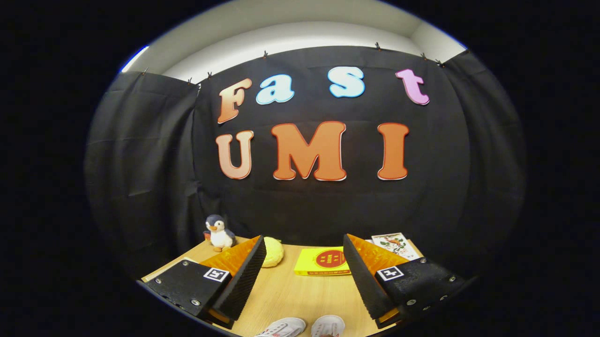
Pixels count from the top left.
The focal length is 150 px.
If I'm looking through this camera, how far away is the point at [424, 179]? Roughly is fine. Roughly 601 millimeters
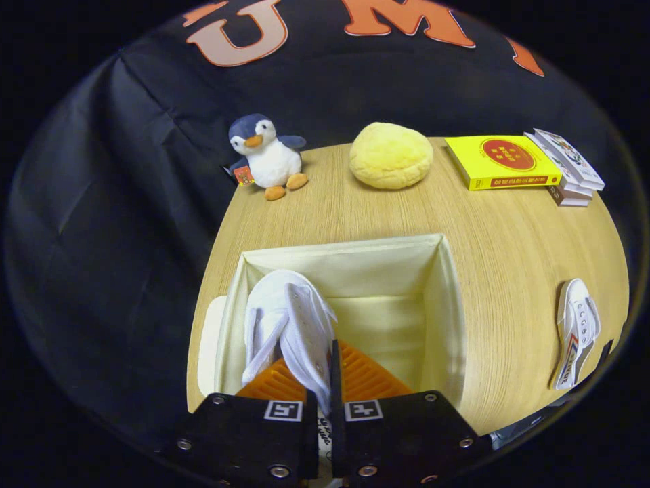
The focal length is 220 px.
If I'm looking through this camera, how far away is the open cream fabric storage box at [384, 270]? Roughly is fine. Roughly 207 millimeters
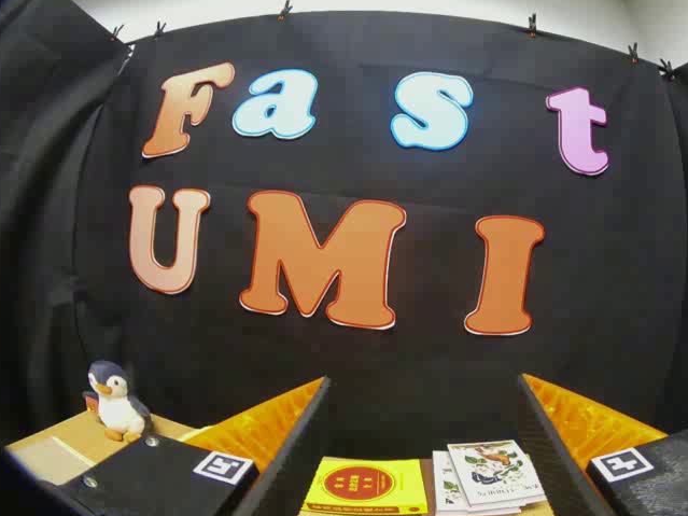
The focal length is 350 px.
If I'm looking through this camera, how far away is the yellow booklet at [366, 487]? Roughly is fine. Roughly 524 millimeters
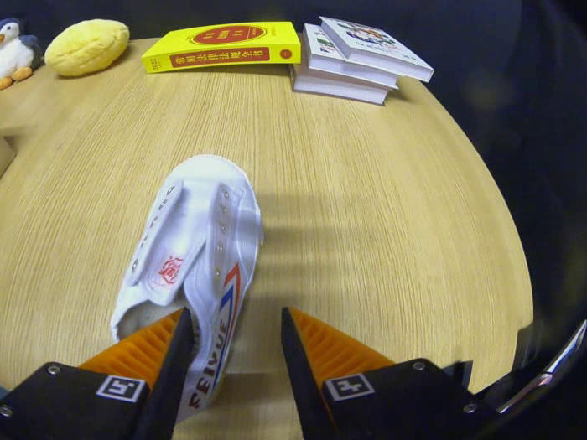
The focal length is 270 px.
If I'm looking through this camera, how far away is the yellow book at [224, 44]? Roughly is fine. Roughly 334 millimeters
